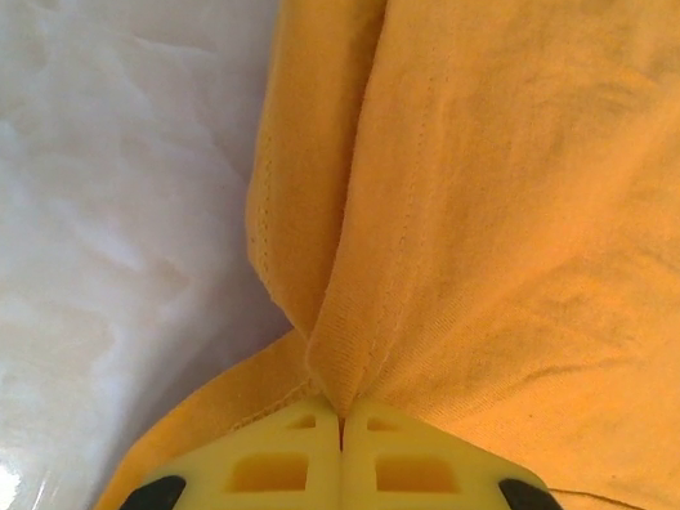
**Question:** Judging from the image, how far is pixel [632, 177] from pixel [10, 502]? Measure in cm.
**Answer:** 21.0 cm.

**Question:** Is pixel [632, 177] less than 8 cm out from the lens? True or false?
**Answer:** False.

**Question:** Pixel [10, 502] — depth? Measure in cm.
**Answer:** 14.0 cm.

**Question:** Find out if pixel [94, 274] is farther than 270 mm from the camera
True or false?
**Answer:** False.

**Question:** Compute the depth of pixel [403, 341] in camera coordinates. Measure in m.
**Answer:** 0.138 m.

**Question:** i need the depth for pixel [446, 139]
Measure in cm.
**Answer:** 14.1 cm.

